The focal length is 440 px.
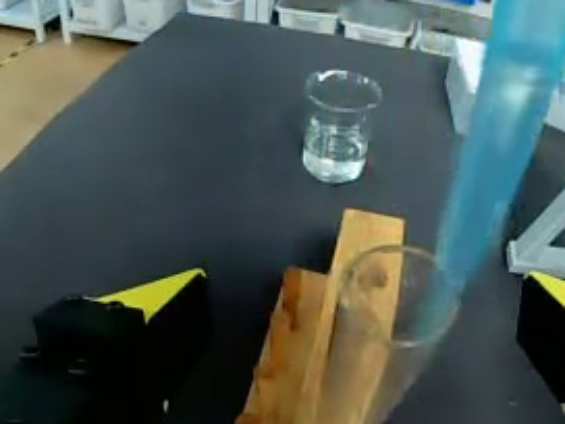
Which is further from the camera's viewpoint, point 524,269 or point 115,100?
point 115,100

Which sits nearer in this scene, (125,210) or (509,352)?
(509,352)

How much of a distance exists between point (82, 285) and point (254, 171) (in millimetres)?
187

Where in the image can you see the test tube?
[370,348]

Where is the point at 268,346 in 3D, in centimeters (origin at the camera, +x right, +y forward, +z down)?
(-1.1, 26.0, 8.2)

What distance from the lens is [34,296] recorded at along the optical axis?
29.2 cm

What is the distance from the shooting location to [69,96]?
1833 millimetres

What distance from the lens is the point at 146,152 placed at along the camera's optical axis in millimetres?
412

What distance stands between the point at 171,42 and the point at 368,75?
28.5 centimetres

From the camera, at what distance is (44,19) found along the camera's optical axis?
7.110 ft

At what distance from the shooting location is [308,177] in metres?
0.399

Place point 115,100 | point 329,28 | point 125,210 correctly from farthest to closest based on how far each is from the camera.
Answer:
point 329,28 → point 115,100 → point 125,210

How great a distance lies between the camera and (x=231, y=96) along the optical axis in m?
0.491

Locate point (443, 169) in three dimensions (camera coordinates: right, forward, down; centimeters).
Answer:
(15.9, 41.3, -4.0)

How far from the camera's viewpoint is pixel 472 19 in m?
1.867

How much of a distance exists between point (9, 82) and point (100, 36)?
2.063ft

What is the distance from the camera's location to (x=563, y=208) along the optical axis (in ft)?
0.888

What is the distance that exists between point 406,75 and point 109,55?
201.0 centimetres
